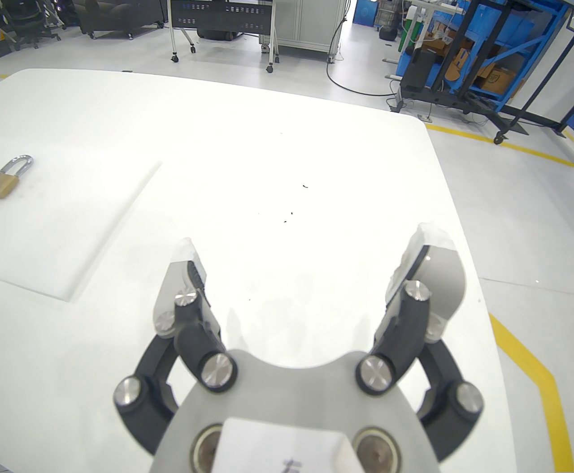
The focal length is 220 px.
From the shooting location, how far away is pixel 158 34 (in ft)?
9.322

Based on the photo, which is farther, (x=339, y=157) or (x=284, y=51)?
(x=284, y=51)

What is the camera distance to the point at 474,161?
4.966ft

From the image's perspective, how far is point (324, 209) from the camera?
27.1 cm

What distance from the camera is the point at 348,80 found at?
7.550ft

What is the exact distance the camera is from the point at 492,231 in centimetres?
110.3

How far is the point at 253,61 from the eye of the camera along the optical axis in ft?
7.869

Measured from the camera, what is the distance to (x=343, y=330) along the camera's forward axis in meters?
0.194

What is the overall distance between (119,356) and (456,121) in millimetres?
2603

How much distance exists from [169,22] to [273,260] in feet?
9.880

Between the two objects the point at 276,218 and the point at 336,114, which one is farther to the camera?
the point at 336,114

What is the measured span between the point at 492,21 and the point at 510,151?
1088 mm

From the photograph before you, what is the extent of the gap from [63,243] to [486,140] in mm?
2556

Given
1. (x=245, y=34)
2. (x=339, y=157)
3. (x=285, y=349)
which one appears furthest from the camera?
(x=245, y=34)

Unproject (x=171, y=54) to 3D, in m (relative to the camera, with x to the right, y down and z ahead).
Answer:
(-1.381, -2.001, 2.354)

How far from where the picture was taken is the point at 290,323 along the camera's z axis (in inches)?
7.60

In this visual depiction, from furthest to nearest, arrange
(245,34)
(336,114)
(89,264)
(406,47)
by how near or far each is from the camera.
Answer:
1. (245,34)
2. (406,47)
3. (336,114)
4. (89,264)

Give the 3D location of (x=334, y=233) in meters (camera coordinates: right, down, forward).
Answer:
(0.054, 0.009, 0.252)

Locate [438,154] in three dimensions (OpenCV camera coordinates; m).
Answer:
(1.068, -0.506, 1.498)

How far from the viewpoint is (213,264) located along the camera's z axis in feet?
0.711

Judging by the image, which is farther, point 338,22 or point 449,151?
point 338,22

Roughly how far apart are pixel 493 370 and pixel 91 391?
0.349 meters

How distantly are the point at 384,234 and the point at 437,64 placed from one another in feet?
9.525
